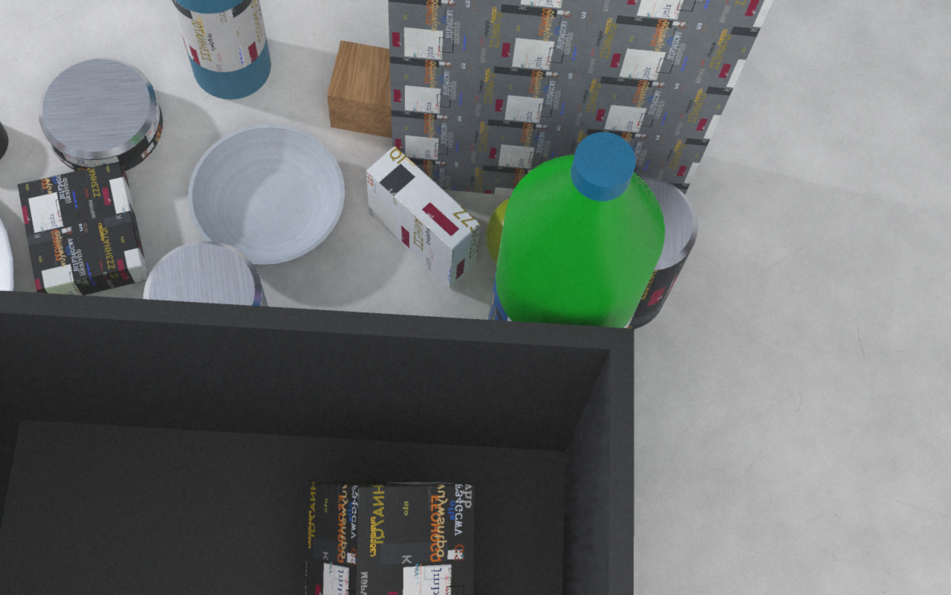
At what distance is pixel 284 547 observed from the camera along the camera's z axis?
2.814ft

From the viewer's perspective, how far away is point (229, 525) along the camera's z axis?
86.1 cm

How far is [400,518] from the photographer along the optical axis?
2.419 ft

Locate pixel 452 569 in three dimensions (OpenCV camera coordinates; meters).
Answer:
(-0.014, 0.159, 0.753)

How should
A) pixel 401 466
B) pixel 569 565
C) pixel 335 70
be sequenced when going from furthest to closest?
pixel 335 70 → pixel 401 466 → pixel 569 565

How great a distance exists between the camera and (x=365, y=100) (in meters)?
0.933

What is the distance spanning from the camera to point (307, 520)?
0.776 metres

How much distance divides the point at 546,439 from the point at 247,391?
0.671 feet

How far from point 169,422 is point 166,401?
51mm

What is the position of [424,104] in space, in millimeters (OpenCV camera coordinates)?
(-34, -127, 847)

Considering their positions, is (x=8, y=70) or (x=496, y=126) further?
(x=8, y=70)

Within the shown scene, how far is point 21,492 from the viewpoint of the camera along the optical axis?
86.3 cm

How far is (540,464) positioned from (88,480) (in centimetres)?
30.7

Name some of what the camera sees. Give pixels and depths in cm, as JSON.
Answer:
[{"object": "cube", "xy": [361, 90], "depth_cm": 93.6}, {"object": "box", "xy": [422, 216], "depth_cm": 87.5}]

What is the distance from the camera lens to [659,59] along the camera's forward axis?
774 millimetres

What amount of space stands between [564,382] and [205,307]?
0.687 ft

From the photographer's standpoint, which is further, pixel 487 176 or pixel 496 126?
pixel 487 176

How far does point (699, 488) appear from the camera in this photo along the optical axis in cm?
88.9
